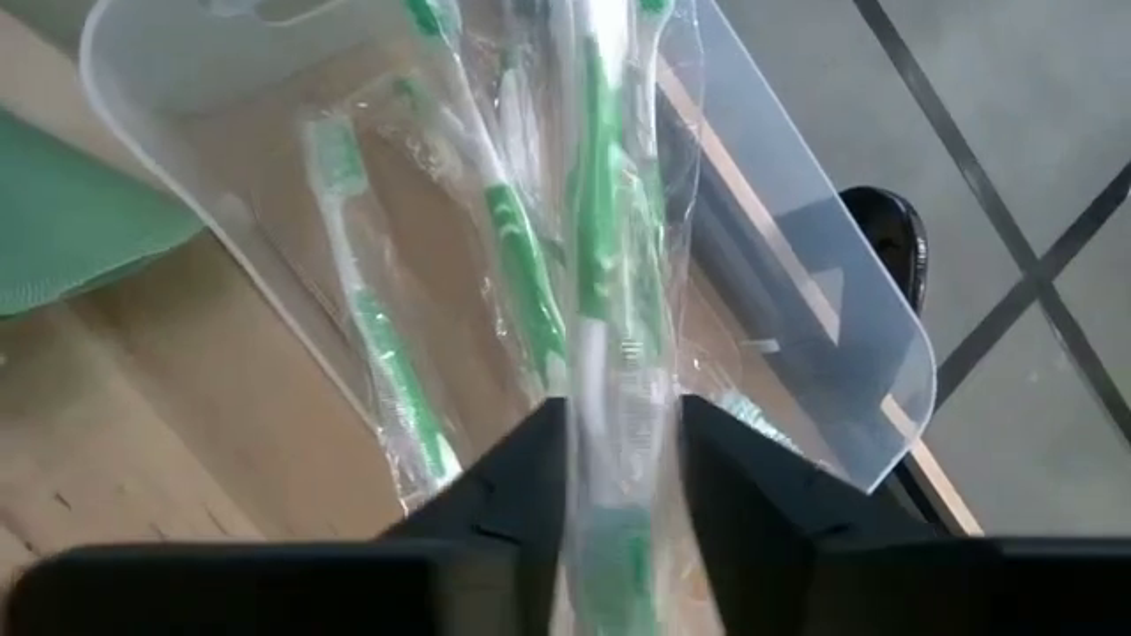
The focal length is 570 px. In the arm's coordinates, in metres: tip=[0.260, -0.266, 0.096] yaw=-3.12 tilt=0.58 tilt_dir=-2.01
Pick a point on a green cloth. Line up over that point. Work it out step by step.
Green cloth: at (89, 221)
Spot straight below the gripper: (525, 410)
Error right in the picture ≈ -0.121 m
Error up in the picture ≈ 0.047 m
Picture right, in the arm's axes = (cos(yaw), sin(yaw)) = (cos(-3.12), sin(-3.12)) = (-1.000, -0.022)
Picture up, in the arm's axes = (-sin(yaw), cos(yaw)) = (0.022, -1.000)
Move = error right · picture right + error up · picture up = -0.121 · (-1.000, -0.022) + 0.047 · (0.022, -1.000) = (0.122, -0.044) m
New position = tip + move = (0.260, -0.266) + (0.122, -0.044) = (0.382, -0.310) m
Length of the move = √(0.122² + (-0.044)²) = 0.130 m
Already lined up (within 0.02 m)? 0.130 ≥ 0.02, so no
